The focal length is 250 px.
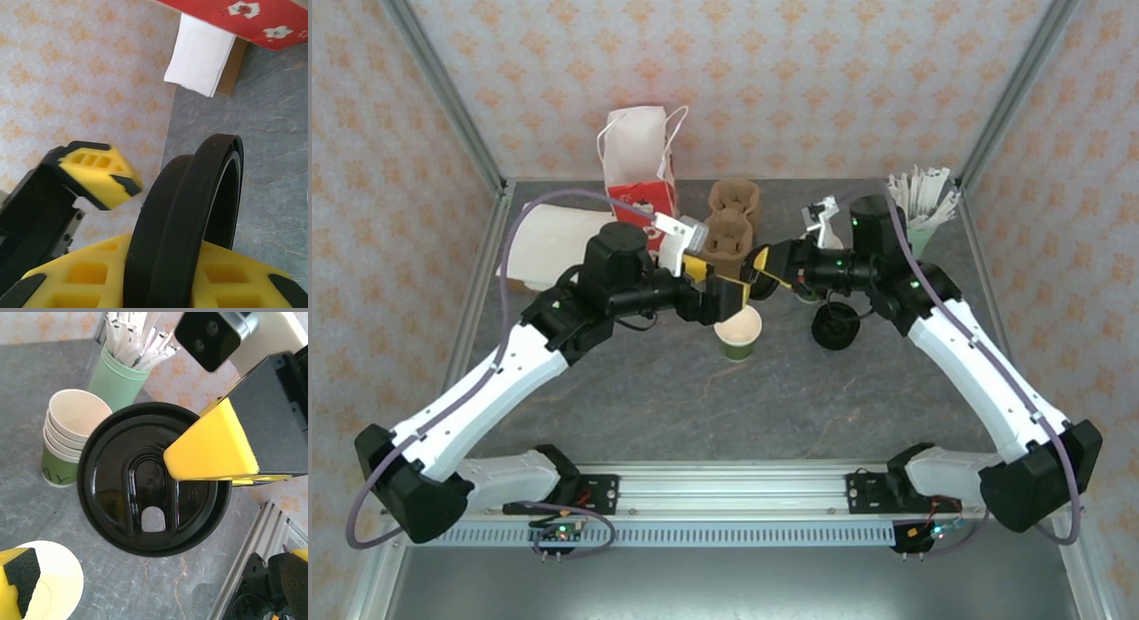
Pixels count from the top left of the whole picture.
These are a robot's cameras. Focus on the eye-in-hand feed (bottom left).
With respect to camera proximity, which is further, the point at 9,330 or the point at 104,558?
the point at 9,330

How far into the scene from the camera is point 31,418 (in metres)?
0.493

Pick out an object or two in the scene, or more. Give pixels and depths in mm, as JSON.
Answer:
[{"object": "black lid", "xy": [155, 479], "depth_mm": 139}]

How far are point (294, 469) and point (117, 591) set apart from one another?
0.358 m

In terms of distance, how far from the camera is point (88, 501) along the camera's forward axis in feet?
0.469

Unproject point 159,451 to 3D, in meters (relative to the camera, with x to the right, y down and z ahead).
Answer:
(0.003, -0.008, 0.138)

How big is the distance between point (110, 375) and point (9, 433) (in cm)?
21.4

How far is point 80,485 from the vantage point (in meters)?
0.145

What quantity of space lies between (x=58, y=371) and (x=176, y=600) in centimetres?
56.4

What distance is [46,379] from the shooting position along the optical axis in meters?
0.576

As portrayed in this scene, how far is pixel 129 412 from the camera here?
0.143 meters

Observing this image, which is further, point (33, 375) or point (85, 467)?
point (33, 375)

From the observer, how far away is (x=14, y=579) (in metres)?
0.080

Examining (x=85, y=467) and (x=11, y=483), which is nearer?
(x=85, y=467)

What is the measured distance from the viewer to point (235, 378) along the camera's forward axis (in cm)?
65.0

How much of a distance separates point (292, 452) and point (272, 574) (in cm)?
38.7

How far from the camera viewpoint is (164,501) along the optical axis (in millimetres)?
139

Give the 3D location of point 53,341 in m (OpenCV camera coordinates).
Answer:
(-0.267, -0.330, 0.670)
